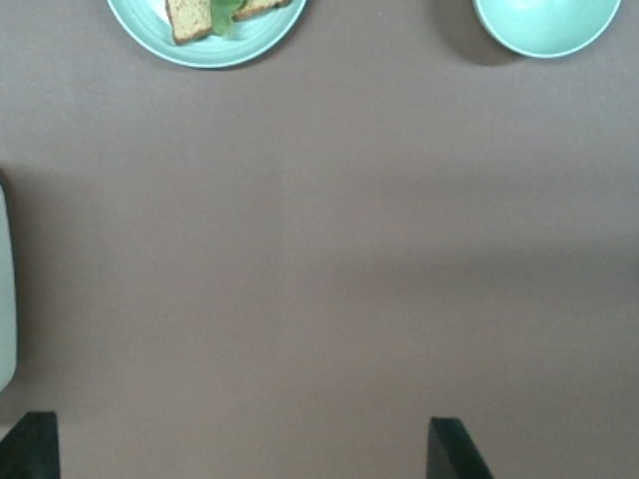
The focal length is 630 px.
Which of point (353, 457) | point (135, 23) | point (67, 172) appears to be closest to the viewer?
point (135, 23)

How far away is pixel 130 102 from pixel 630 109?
0.498 m

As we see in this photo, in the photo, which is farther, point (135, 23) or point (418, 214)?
point (418, 214)

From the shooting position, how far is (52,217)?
0.618 m

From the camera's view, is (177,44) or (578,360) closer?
(177,44)

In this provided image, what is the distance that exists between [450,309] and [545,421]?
6.65 inches

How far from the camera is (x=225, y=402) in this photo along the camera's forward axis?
67.2 cm

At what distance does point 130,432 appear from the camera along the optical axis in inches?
26.43

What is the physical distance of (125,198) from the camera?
620mm

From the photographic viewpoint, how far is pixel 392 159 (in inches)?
24.85

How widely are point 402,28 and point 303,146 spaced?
149 millimetres

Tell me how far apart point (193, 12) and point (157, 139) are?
12.8cm

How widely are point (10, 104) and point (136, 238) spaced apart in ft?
0.591

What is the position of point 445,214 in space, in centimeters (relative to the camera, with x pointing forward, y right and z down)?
(64.7, 12.8, -2.6)

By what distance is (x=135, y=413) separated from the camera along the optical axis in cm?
66.7

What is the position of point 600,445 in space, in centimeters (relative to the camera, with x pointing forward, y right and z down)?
(71.4, 30.8, 22.6)

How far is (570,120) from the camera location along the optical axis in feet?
2.089

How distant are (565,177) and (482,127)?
0.331 feet

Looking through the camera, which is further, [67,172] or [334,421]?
[334,421]

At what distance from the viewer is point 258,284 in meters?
0.648

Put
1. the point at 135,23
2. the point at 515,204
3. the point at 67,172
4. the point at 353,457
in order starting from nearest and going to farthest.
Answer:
the point at 135,23, the point at 67,172, the point at 515,204, the point at 353,457

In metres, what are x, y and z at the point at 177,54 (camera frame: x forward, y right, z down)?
(0.579, -0.135, -0.175)

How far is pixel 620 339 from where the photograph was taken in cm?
68.9
